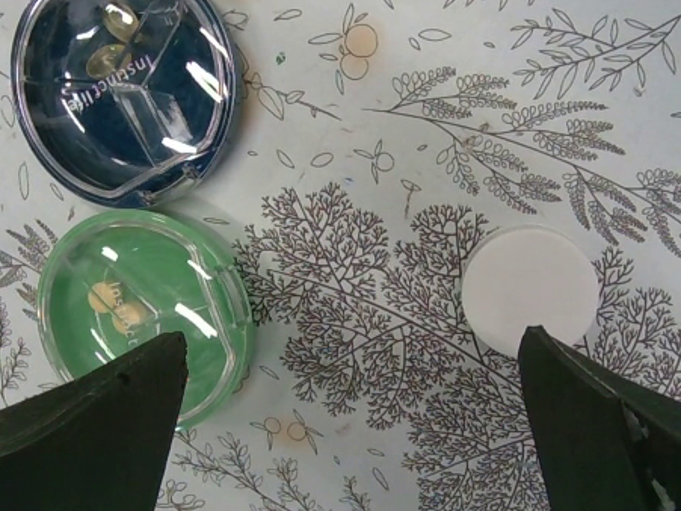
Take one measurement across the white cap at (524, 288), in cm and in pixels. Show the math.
Actual size ≈ 3.8 cm
Edge pixels: (462, 302), (595, 274)
Apparent size = √((595 − 462)² + (302 − 274)²) = 136 px
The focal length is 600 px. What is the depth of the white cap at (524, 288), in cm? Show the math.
Distance = focal length × actual size ÷ apparent size = 600 × 3.8 ÷ 136 = 16.8 cm
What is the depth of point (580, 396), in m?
0.109
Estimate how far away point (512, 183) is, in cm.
17.7
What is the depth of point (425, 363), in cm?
19.3
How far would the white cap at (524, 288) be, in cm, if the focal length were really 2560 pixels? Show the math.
Distance = focal length × actual size ÷ apparent size = 2560 × 3.8 ÷ 136 = 71.5 cm
